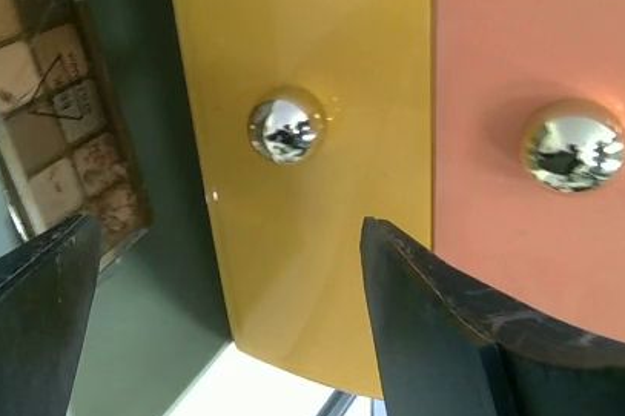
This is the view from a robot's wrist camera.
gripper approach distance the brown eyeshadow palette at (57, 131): 56 millimeters
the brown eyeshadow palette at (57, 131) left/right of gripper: left
